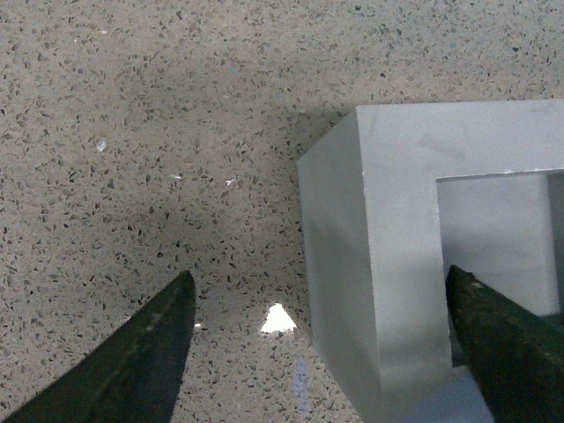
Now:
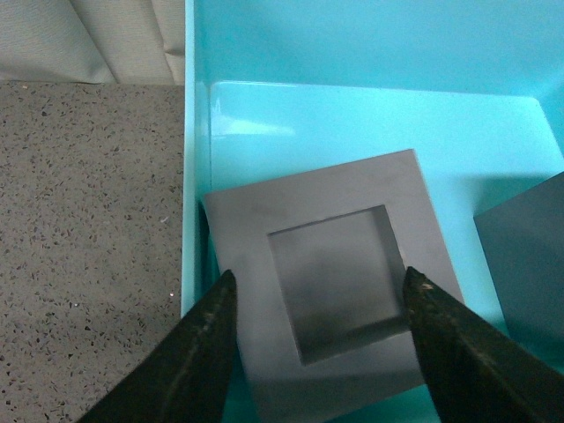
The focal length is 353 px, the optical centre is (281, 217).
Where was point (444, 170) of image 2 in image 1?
out of view
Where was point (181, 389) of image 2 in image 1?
on the gripper
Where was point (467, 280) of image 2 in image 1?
out of view
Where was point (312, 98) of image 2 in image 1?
out of view
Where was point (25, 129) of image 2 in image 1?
out of view
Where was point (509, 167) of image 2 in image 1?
out of view
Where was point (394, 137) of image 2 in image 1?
out of view
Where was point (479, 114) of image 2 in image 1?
out of view
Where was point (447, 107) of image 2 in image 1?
out of view
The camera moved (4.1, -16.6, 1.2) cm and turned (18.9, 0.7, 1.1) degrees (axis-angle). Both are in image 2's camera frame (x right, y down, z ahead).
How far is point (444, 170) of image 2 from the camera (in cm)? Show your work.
In image 1: out of view, so can't triangulate
Depth by eye ~ 27.5 cm
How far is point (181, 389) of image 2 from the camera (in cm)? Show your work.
In image 1: it moves with the camera, so can't triangulate
Depth by eye ~ 6.1 cm
